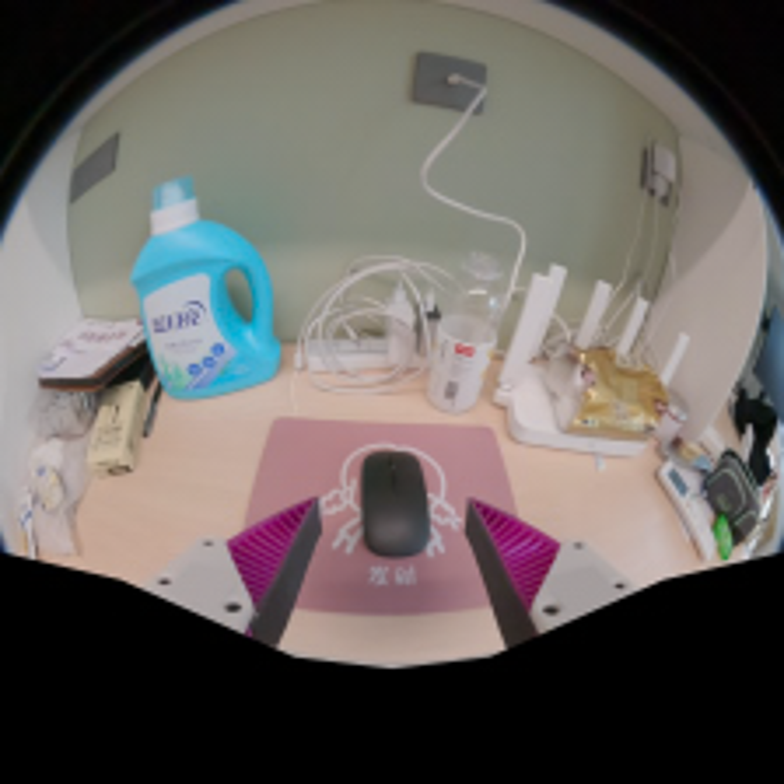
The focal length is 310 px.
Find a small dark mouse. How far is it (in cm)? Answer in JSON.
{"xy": [397, 516], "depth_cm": 23.6}
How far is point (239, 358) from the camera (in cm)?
34.2
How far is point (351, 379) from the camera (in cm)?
40.1
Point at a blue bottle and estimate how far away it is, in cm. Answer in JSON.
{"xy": [201, 348], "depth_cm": 30.6}
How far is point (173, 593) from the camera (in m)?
0.06
